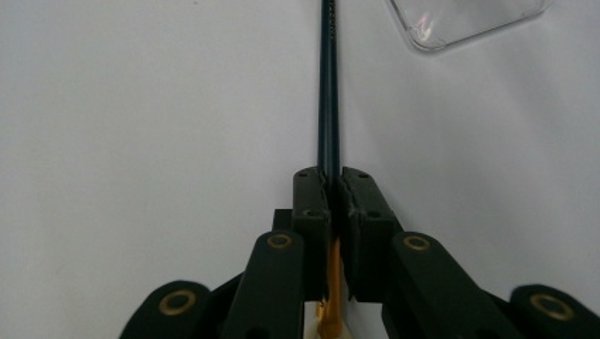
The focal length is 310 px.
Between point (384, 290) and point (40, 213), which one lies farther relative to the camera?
point (40, 213)

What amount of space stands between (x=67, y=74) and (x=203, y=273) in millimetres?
99

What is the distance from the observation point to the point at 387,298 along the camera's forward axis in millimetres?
72

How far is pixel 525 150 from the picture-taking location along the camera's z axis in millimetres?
115

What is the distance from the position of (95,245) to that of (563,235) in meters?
0.168

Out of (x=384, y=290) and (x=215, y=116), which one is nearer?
(x=384, y=290)

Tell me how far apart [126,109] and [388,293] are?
114 mm

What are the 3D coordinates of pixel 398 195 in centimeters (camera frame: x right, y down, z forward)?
(3.6, 1.0, 11.2)

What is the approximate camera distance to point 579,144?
0.115m

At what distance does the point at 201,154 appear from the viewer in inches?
4.56

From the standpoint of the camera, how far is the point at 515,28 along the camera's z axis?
4.96 inches

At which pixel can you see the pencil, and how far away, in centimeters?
(330, 85), 11.9 centimeters

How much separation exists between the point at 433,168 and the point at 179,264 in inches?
3.87

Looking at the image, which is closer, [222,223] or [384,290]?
[384,290]

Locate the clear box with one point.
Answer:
(467, 19)

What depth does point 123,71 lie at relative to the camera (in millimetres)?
124

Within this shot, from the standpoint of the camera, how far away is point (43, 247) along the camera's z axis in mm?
110

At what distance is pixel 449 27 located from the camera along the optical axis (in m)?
0.124

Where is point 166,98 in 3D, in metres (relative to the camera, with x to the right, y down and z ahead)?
(-0.053, -0.028, 0.121)
